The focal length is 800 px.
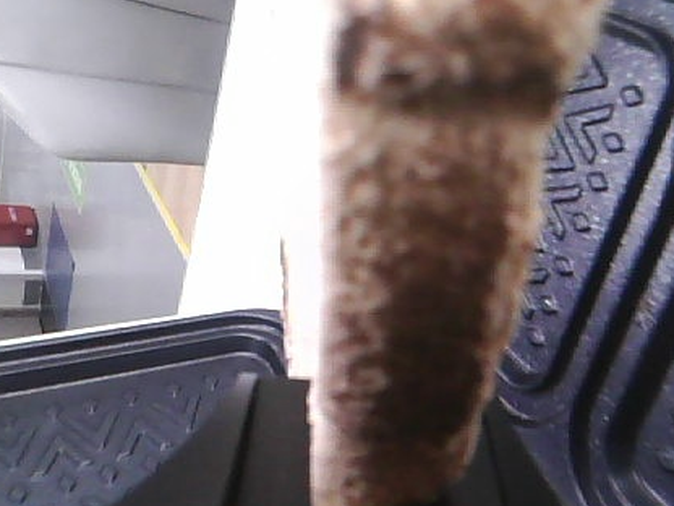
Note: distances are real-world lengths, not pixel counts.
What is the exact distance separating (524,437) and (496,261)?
182mm

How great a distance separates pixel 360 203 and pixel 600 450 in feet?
0.569

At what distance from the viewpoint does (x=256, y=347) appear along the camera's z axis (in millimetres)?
299

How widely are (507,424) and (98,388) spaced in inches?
7.79

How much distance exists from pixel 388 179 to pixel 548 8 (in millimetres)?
16

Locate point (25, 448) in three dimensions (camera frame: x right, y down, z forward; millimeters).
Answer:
(-94, 59, 247)

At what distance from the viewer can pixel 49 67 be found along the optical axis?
1210 mm

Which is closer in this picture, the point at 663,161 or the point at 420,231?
the point at 420,231

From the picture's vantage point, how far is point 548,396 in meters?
0.226

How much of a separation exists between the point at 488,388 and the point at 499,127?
1.14 inches

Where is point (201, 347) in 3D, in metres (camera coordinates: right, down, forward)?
(-0.049, 0.035, 0.293)

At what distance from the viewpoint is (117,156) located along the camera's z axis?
3.999 ft

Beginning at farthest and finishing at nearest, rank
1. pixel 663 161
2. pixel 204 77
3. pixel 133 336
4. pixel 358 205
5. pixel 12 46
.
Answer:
pixel 204 77 → pixel 12 46 → pixel 133 336 → pixel 663 161 → pixel 358 205

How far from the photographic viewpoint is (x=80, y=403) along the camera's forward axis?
265mm

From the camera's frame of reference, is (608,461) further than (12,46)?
No

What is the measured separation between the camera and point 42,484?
0.780ft

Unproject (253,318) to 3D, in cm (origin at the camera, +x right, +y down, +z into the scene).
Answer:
(-3.2, 2.5, 30.8)

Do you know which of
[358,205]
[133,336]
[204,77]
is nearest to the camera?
[358,205]

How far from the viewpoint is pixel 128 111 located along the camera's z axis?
1241 mm

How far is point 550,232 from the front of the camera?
227 millimetres

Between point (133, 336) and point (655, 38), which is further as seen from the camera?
point (133, 336)

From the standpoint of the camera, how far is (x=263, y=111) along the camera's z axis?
0.550m

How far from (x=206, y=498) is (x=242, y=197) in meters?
0.504
